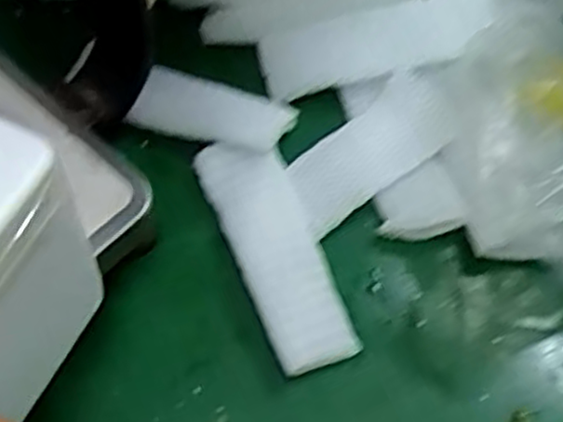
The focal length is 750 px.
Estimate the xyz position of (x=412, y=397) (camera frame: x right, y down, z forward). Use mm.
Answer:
(102, 145, 586)

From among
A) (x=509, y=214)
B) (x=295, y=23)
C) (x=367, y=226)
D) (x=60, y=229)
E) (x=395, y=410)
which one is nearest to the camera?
(x=60, y=229)

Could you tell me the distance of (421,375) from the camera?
59.6 cm

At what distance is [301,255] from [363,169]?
100 millimetres

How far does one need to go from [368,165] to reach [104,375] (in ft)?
0.93

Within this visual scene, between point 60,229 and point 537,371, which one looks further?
point 537,371

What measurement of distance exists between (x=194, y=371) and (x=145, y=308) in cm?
7.1

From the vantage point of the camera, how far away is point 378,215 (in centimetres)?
64.1

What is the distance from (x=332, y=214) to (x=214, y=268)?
111mm

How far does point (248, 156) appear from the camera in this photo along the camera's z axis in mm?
654

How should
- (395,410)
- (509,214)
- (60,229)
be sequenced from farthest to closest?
1. (395,410)
2. (509,214)
3. (60,229)

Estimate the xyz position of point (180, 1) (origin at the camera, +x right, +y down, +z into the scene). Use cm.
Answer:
(-10.0, -20.9, 73.9)

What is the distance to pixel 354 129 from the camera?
0.68 m

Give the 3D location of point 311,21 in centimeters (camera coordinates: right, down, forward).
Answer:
(2.9, -18.3, 72.1)

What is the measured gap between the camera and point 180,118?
677mm

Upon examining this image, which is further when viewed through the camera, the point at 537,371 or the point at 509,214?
the point at 537,371

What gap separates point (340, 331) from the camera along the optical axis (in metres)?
0.59

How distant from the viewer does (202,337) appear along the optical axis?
589mm

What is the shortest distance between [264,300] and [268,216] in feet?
0.27

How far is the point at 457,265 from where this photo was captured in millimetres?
642

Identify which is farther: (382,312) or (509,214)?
(382,312)

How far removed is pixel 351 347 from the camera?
587 millimetres

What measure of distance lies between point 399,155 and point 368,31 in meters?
0.14
